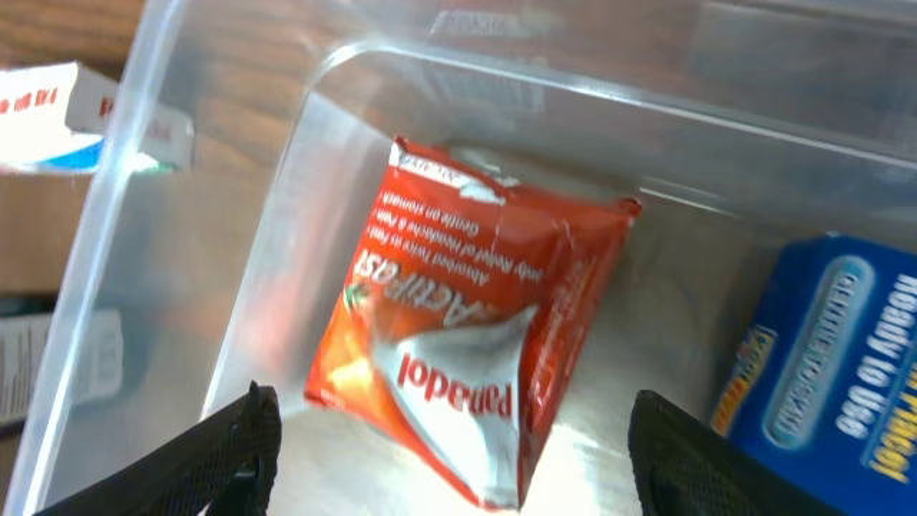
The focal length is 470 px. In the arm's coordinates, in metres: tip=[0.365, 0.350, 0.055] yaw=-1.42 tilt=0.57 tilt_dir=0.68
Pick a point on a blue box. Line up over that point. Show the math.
Blue box: at (817, 407)
Spot straight below the gripper: (513, 370)
Gap right in the picture ≈ 0.074 m
Gap up in the picture ≈ 0.003 m
Picture right, in the arm's axes = (cos(yaw), sin(yaw)) = (cos(-1.42), sin(-1.42)) = (0.150, -0.989)
Picture up, in the arm's axes = (-sin(yaw), cos(yaw)) = (0.989, 0.150)
Move = gap right × picture right + gap up × picture up = 0.074 × (0.150, -0.989) + 0.003 × (0.989, 0.150) = (0.014, -0.073) m
Target = tip + move = (0.365, 0.350) + (0.014, -0.073) = (0.379, 0.277) m
Distance to move = √(0.014² + (-0.073)²) = 0.074 m
Lined up before the move (within 0.02 m)? 0.074 ≥ 0.02, so no
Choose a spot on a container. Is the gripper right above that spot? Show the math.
Container: at (721, 108)
Spot straight below the gripper: (513, 370)
Gap right in the picture ≈ 0.064 m
Gap up in the picture ≈ 0.083 m
Picture right, in the arm's axes = (cos(yaw), sin(yaw)) = (cos(-1.42), sin(-1.42)) = (0.150, -0.989)
Picture up, in the arm's axes = (-sin(yaw), cos(yaw)) = (0.989, 0.150)
Move = gap right × picture right + gap up × picture up = 0.064 × (0.150, -0.989) + 0.083 × (0.989, 0.150) = (0.092, -0.051) m
Target = tip + move = (0.365, 0.350) + (0.092, -0.051) = (0.457, 0.299) m
Distance to move = √(0.092² + (-0.051)²) = 0.105 m
Lined up (within 0.02 m)? 0.105 ≥ 0.02, so no
